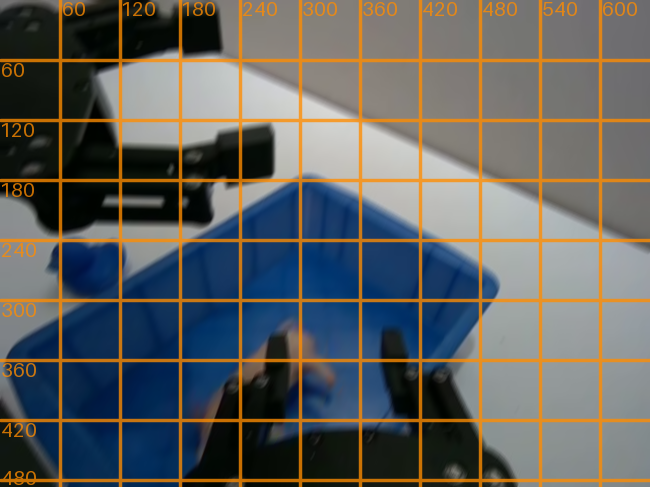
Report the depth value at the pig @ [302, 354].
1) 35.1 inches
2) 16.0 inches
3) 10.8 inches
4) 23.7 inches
3
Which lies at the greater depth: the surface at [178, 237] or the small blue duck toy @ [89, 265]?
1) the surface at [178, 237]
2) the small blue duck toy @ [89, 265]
1
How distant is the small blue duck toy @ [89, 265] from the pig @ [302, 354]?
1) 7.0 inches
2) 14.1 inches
1
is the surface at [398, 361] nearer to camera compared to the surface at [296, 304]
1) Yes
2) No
1
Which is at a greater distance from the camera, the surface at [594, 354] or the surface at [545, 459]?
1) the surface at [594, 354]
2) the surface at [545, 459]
1
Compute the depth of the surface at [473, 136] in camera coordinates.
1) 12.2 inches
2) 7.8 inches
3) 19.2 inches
3
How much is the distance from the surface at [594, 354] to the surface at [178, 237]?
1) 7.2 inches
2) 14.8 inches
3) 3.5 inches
2
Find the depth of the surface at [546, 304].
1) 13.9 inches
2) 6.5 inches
1
